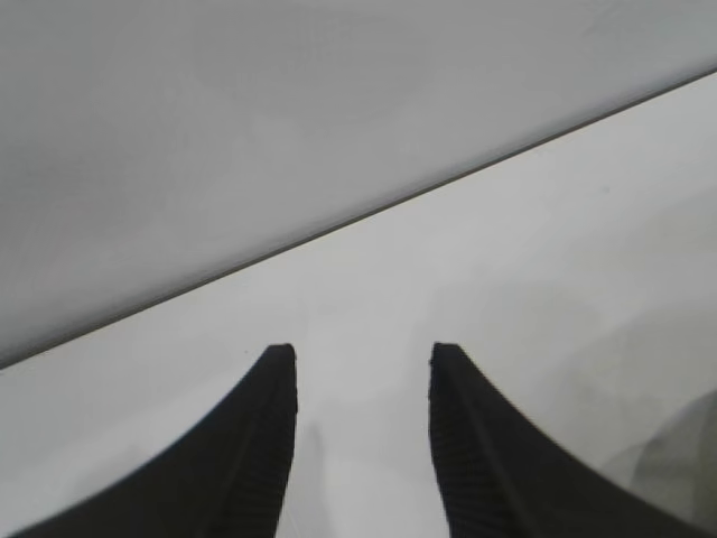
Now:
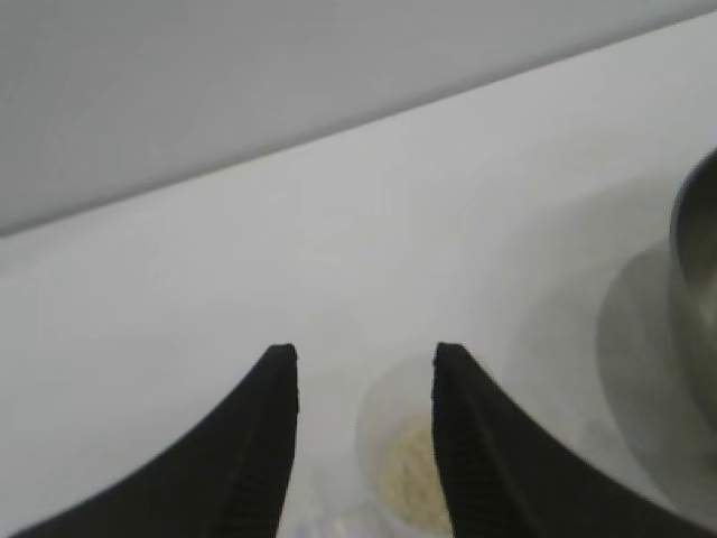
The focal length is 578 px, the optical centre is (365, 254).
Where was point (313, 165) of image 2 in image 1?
[134, 382]
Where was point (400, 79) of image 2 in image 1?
[263, 233]
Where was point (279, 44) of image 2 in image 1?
[66, 238]
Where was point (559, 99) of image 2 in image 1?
[468, 264]
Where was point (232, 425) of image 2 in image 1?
on the gripper
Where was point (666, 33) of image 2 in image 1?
[584, 154]
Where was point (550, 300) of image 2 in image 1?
out of view
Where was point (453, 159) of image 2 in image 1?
[337, 373]
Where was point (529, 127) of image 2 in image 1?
[433, 315]
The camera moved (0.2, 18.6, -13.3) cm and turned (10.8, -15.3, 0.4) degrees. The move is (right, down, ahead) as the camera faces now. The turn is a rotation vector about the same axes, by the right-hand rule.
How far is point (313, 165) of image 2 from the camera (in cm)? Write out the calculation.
In image 1: (134, 382)
Lens distortion: small
With the camera's turn undone = (134, 382) rotated by (-10.8, 15.3, -0.4) degrees = (293, 491)
Shift in y = 491 - 165 = 326 px
Pixels from centre = 491 - 254 = 237 px
Depth = (focal length * move down - pixels from centre * move ahead) / shift = (578 * 18.6 - 237 * (-13.3)) / 326 = (10750.8 - (-3152.1)) / 326 = 13902.9 / 326 = 42.6 cm
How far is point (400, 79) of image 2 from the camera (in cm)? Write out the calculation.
In image 1: (263, 233)
Lens distortion: small
With the camera's turn undone = (263, 233) rotated by (-10.8, 15.3, -0.4) degrees = (419, 343)
Shift in y = 343 - 79 = 264 px
Pixels from centre = 343 - 254 = 89 px
Depth = (focal length * move down - pixels from centre * move ahead) / shift = (578 * 18.6 - 89 * (-13.3)) / 264 = (10750.8 - (-1183.7)) / 264 = 11934.5 / 264 = 45.2 cm
